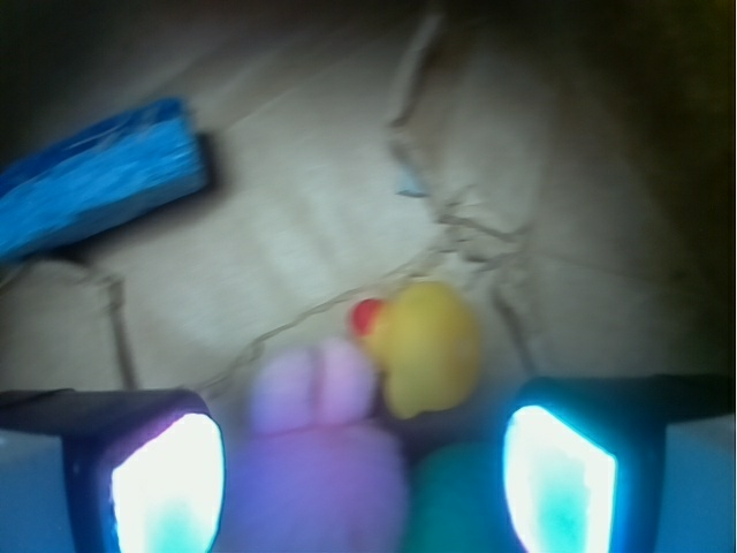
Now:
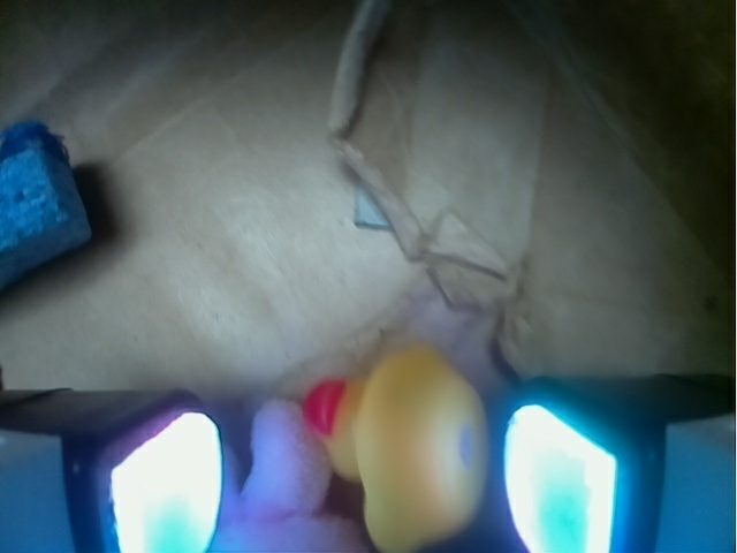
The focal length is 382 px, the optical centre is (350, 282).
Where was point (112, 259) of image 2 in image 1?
[216, 204]
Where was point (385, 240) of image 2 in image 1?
[419, 205]
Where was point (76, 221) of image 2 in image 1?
[199, 172]
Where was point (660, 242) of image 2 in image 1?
[640, 223]
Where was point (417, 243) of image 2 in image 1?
[443, 209]
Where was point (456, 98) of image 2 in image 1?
[485, 100]
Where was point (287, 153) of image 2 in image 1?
[352, 135]
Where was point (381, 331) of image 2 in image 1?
[411, 272]
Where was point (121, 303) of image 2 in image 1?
[221, 236]
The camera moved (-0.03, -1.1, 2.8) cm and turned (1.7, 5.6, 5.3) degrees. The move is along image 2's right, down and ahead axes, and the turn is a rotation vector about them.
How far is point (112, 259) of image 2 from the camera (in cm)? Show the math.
Match in image 1: (216, 204)
Lens distortion: too large to triangulate
Depth by eye ~ 8.2 cm
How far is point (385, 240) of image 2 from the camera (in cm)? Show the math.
Match in image 1: (419, 205)
Lens distortion: small
Corrected for the turn = (419, 205) rotated by (-1.7, -5.6, -5.3) degrees = (374, 213)
Parallax in y = 213 - 240 = -27 px
Pixels from centre = 213 - 282 = -69 px
Depth = (focal length * move down - pixels from centre * move ahead) / parallax = (382 * (-1.1) - (-69) * 2.8) / (-27) = (-420.2 - (-193.2)) / (-27) = -227 / (-27) = 8.4 cm
